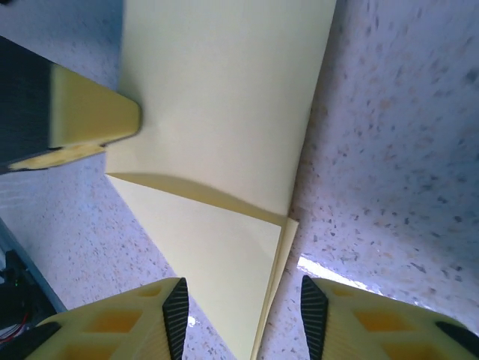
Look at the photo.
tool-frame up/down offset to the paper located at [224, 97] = Up: 4.7 centimeters.
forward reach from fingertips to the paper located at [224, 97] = 7.1 centimeters.
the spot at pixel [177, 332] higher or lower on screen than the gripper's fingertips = Lower.
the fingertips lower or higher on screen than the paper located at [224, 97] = Lower.
